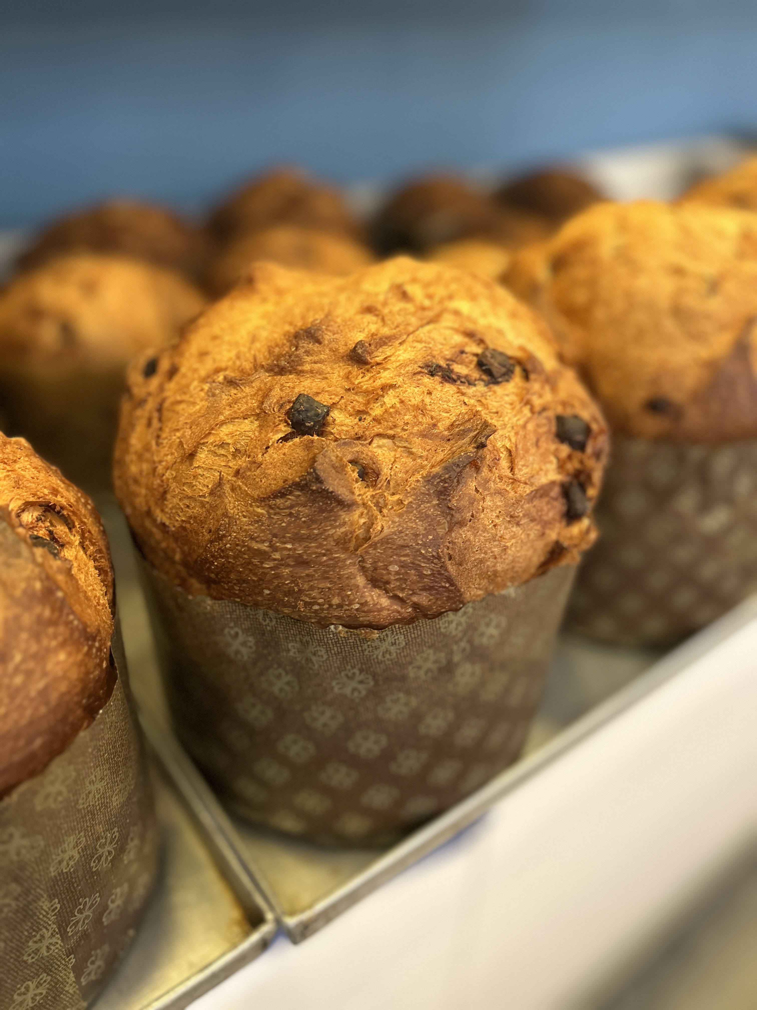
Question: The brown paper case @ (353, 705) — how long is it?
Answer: 12.8 centimetres.

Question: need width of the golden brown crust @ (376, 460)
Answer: 15.9 centimetres.

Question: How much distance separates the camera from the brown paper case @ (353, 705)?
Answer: 36.0 centimetres.

